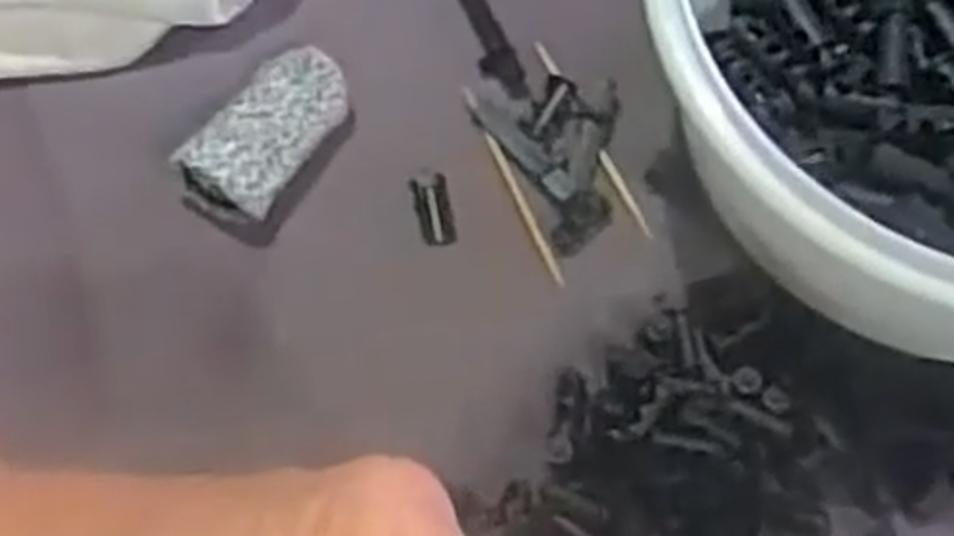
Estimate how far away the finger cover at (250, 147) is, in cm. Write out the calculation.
Endpoints: (198, 207), (339, 65)
Physical size ≈ 4.9 cm
Size in the image = sqrt((339 - 198)^2 + (207 - 65)^2) = 200 px
Focal length ≈ 1320 px
Depth = focal length * physical size / size in the image = 1320 * 4.9 / 200 = 32.3 cm
